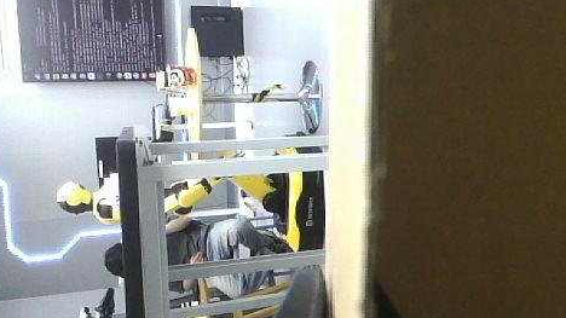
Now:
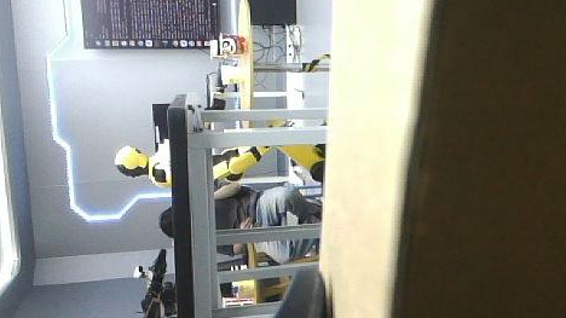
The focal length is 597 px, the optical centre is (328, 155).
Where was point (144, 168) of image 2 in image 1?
[88, 204]
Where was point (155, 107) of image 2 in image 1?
[98, 140]
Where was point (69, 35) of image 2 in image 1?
[6, 69]
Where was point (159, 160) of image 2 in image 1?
[104, 195]
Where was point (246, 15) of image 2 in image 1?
[194, 46]
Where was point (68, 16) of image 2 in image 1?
[5, 49]
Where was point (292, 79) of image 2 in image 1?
[240, 109]
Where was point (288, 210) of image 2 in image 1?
[240, 243]
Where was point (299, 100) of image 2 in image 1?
[248, 131]
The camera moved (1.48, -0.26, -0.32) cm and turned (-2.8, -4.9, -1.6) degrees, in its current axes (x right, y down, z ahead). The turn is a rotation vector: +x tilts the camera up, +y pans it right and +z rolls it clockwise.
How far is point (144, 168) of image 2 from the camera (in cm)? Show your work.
Same point in image 1: (88, 204)
Lens distortion: small
With the camera's turn undone = (88, 204) rotated by (2.8, 4.9, 1.6) degrees = (145, 168)
Parallax in x = 145 − 144 = 1 px, too small to triangulate
Depth ≈ 352.6 cm
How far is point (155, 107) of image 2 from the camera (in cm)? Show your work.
Same point in image 1: (98, 140)
Lens distortion: small
With the camera's turn undone = (98, 140) rotated by (2.8, 4.9, 1.6) degrees = (155, 106)
Parallax in y = 106 − 107 = -1 px, too small to triangulate
Depth ≈ 562.5 cm
